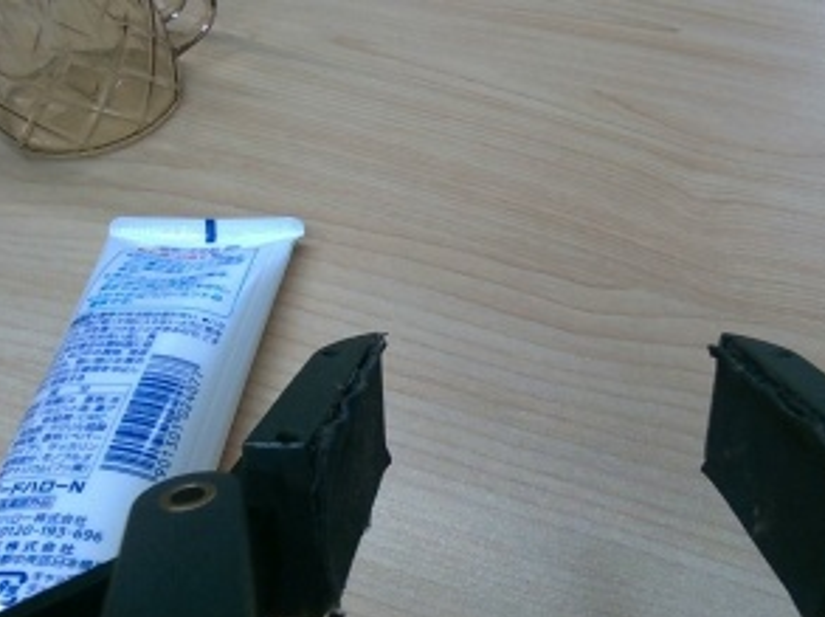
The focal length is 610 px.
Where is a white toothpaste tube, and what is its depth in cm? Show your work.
Location: (125, 426)
Edge pixels: (47, 380), (217, 461)
Apparent size = sqrt((217 - 47)**2 + (461 - 380)**2) = 188 px
True size ~ 4.2 cm
Depth = focal length * true size / apparent size = 610 * 4.2 / 188 = 13.6 cm
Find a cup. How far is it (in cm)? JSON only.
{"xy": [63, 63], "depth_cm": 20.4}
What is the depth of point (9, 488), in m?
0.12
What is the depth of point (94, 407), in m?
0.13
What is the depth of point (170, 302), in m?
0.16
